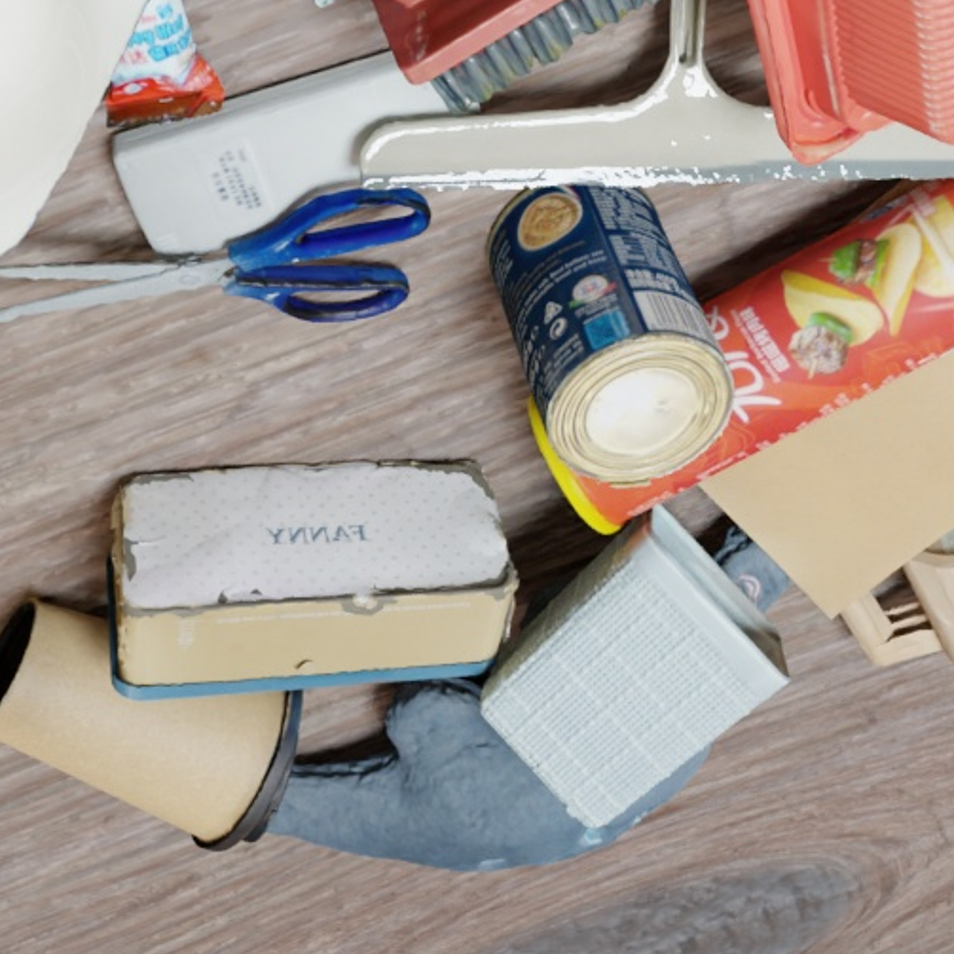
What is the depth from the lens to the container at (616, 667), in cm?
77.8
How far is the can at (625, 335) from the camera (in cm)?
69.0
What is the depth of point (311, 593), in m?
0.723
